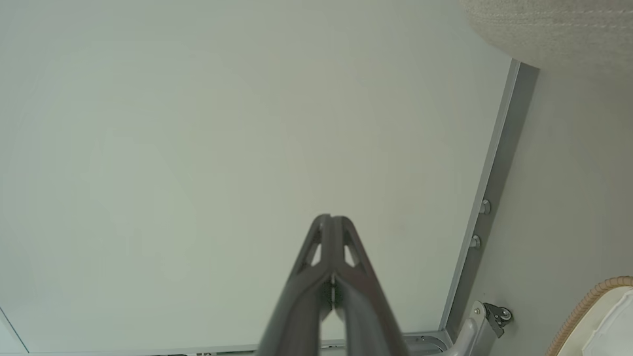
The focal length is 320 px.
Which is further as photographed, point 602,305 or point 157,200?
point 157,200

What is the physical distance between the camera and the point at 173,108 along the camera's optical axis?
601 mm

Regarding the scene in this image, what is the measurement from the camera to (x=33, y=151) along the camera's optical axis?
60.4cm

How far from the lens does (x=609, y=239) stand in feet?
1.57

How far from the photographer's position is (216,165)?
651 millimetres

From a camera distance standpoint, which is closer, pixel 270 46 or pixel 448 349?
pixel 270 46

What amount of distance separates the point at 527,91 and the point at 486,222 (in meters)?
0.33

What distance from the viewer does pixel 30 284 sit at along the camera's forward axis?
0.72m

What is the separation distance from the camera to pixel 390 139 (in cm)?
65.6

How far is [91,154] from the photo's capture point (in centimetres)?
61.7

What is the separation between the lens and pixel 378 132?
0.65 meters

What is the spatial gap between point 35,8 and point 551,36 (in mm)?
708

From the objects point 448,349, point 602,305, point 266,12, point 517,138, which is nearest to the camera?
point 602,305

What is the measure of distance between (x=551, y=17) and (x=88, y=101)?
673 mm

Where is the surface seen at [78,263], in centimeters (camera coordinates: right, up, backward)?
(-53.8, -19.3, -71.1)

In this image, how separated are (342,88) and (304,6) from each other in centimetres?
15.0

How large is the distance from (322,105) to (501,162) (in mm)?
456

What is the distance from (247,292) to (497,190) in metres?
0.66

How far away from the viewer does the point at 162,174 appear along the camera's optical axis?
0.65 m

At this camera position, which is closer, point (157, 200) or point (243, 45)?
point (243, 45)

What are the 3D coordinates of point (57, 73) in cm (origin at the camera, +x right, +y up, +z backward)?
(-44.7, 18.1, -55.7)

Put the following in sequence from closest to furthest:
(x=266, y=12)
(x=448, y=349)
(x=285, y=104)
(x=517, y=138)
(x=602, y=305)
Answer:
(x=602, y=305), (x=266, y=12), (x=285, y=104), (x=517, y=138), (x=448, y=349)

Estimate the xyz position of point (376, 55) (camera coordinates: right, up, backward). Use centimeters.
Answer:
(10.9, 22.0, -59.1)
